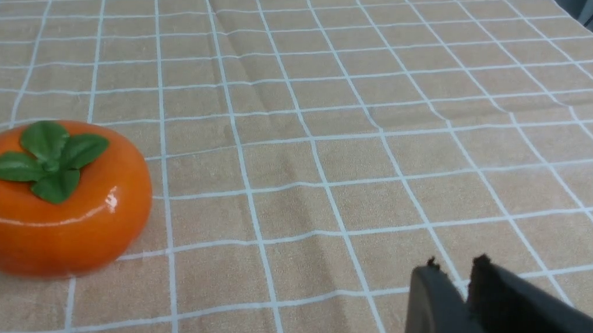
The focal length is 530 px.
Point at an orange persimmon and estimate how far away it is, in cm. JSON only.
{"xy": [49, 229], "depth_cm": 22.0}
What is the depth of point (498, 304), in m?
0.09
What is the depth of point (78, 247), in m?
0.23
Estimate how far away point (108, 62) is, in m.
0.41
